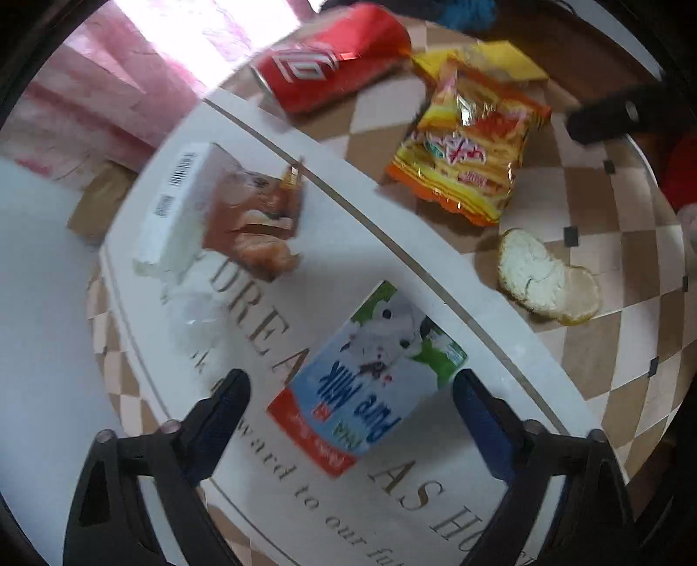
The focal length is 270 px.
**Question:** Which of the spot at (296, 507) and the spot at (555, 343) is the camera farther from?
**Answer:** The more distant is the spot at (296, 507).

**Question:** Please give distance of the spot at (384, 267) from the spot at (555, 343).
**Answer:** They're about 10 centimeters apart.

**Question:** What is the depth value of the spot at (364, 523)?
**Answer:** Around 12 centimeters.

**Question:** Length of the straight line joining the spot at (296, 507) and the spot at (556, 418)?
**Answer:** My estimate is 17 centimeters.

**Question:** What's the depth to the spot at (336, 273)?
**Answer:** Around 14 centimeters.

**Question:** Looking at this photo, what's the depth of the spot at (556, 418)?
**Answer:** It's roughly 10 centimeters from the lens.

**Question:** What distance separates the spot at (384, 267) from the camera?
**Answer:** The depth is 14 centimeters.

**Question:** Tell me if the spot at (512, 366) is nearer to the camera than 6.8 centimeters. Reply YES or NO.
**Answer:** NO

